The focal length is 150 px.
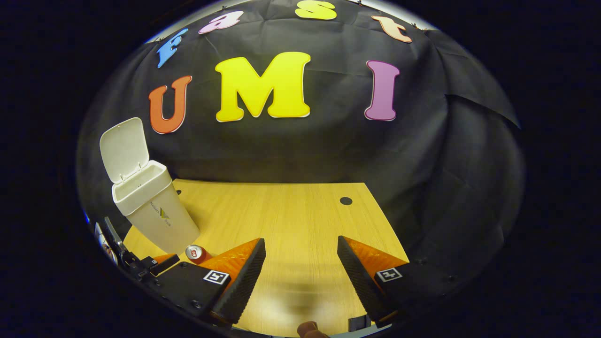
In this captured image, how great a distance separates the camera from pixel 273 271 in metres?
0.324

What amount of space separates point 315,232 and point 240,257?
1.302 ft

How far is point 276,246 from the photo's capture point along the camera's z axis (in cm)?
40.6

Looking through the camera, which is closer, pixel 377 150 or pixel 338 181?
pixel 377 150

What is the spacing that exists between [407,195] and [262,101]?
34.60 inches

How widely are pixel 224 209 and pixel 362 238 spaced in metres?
0.530

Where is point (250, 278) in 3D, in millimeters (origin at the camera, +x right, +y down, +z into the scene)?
(-39, 92, 84)

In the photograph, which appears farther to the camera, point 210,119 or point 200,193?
point 200,193

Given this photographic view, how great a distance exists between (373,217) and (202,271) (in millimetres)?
572

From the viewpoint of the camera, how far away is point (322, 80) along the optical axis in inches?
17.55

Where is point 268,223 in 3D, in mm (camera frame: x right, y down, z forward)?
(-113, 196, 493)

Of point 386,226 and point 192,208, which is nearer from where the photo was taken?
point 386,226

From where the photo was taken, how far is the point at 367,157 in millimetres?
616

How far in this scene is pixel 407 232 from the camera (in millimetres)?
700

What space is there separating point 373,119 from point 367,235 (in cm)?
49.2

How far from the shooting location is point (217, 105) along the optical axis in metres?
0.473

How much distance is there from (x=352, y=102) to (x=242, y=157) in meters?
0.510

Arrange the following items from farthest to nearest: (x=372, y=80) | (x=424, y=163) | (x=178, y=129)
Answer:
(x=424, y=163)
(x=178, y=129)
(x=372, y=80)

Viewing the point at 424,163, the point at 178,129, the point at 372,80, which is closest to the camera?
the point at 372,80

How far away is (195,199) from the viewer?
0.569 meters

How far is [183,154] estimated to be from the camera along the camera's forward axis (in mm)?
566

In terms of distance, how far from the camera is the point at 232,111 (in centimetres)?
49.1

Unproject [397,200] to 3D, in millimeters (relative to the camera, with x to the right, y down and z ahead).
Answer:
(541, 169, 712)
